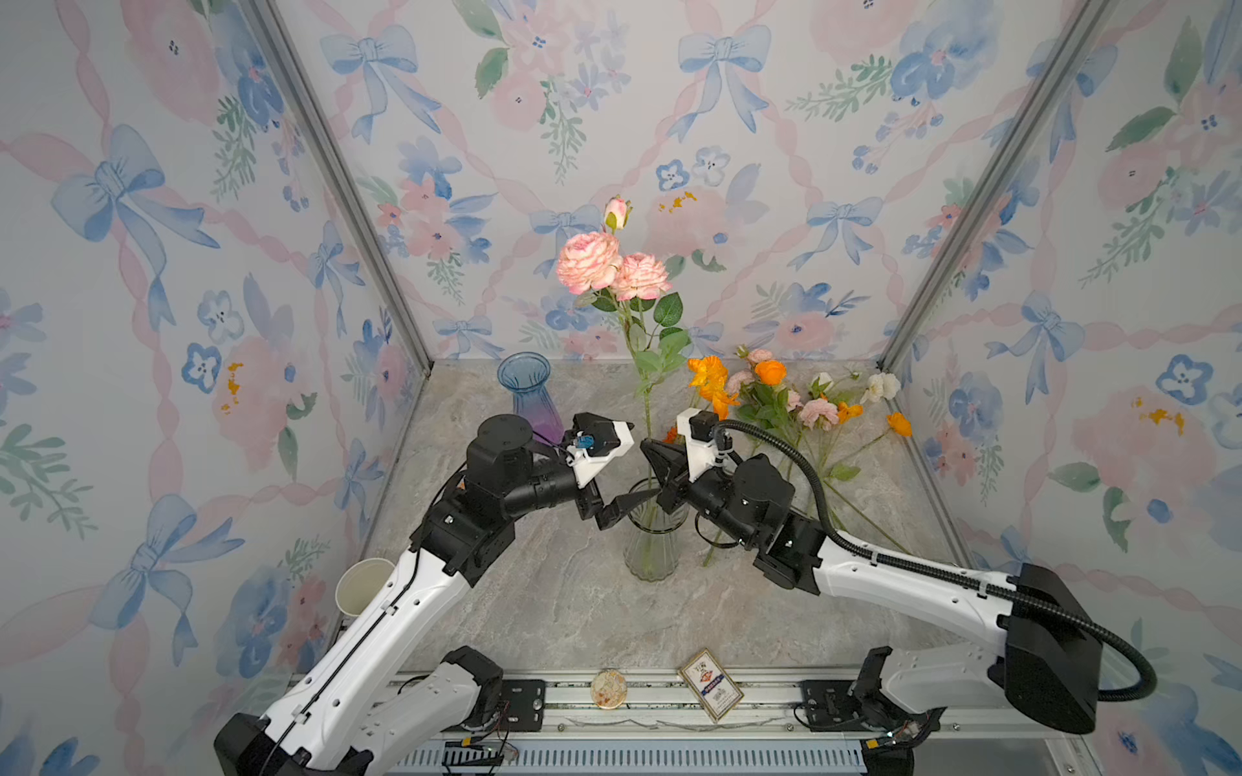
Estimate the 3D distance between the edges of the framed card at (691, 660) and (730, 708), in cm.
8.7
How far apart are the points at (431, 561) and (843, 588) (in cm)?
44.4
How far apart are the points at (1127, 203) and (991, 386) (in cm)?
34.7
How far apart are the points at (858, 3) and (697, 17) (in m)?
0.237
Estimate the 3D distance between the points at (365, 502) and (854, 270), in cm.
116.0
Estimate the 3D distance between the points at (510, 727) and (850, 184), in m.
1.110
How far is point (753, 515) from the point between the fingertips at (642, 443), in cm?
20.7
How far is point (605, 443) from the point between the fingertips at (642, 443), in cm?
21.0
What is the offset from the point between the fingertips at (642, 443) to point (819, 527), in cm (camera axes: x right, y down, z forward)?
21.0, 9.4, -12.8
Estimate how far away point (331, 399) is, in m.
0.885
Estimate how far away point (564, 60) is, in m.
0.774
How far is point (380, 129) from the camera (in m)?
0.840
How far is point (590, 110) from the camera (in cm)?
82.9
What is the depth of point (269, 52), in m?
0.723
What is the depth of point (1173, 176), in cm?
61.0
